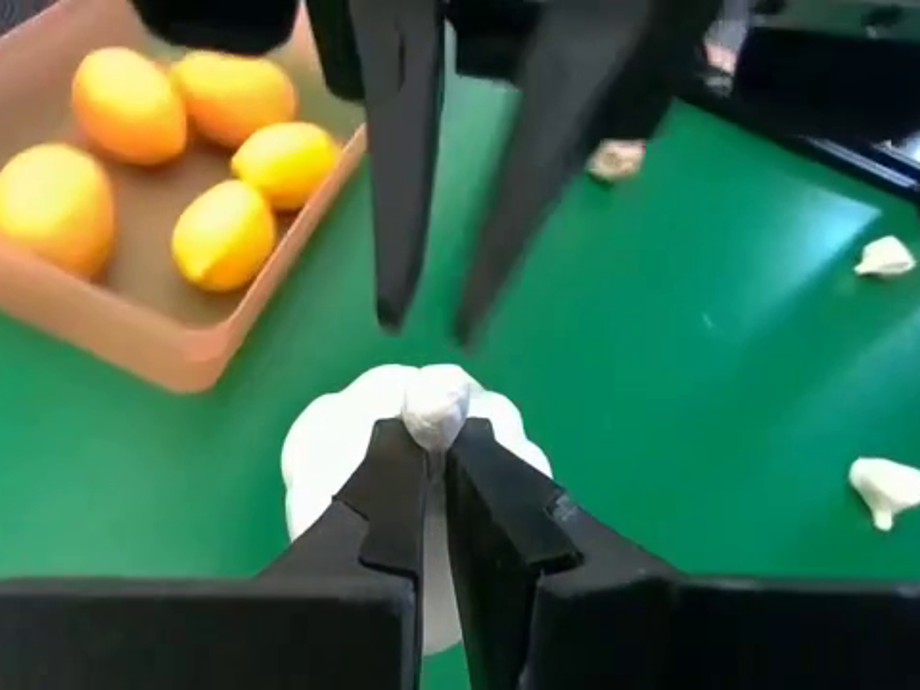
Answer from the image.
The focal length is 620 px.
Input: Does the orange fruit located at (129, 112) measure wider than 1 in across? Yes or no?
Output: Yes
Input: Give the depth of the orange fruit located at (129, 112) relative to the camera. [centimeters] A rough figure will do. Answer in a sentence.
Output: The camera sees the orange fruit located at (129, 112) at a depth of 35 cm.
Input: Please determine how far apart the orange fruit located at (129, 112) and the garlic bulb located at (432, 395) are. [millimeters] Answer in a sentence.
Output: The 3D distance between the orange fruit located at (129, 112) and the garlic bulb located at (432, 395) comes to 324 mm.
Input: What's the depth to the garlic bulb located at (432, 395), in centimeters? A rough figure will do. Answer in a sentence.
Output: The garlic bulb located at (432, 395) sits 10 cm from the camera.
